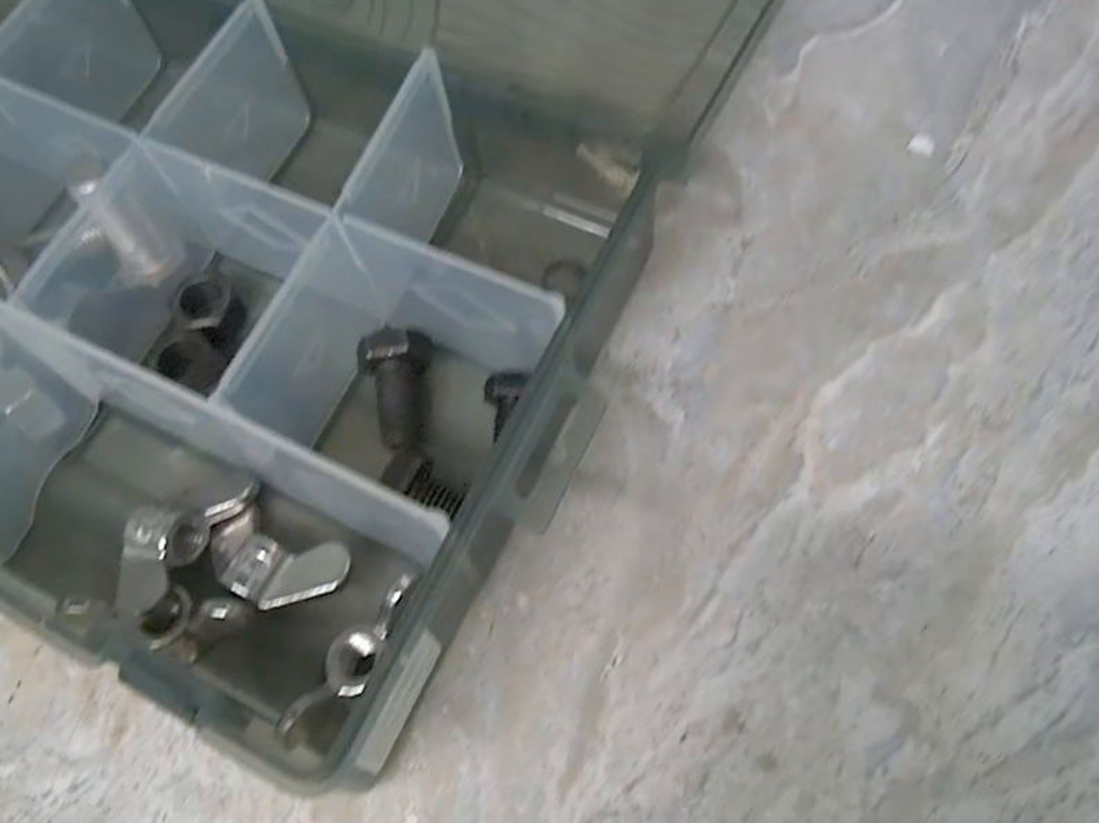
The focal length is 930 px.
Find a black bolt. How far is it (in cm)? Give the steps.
Pixel: (391, 348)
Endpoints: (395, 328), (395, 450)
Size in the image = 450 − 328 = 122 px
True size ≈ 3.5 cm
Depth = focal length × true size / size in the image = 930 × 3.5 / 122 = 26.7 cm
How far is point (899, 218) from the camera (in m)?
0.322
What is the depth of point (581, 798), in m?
0.251
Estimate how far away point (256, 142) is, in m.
0.327
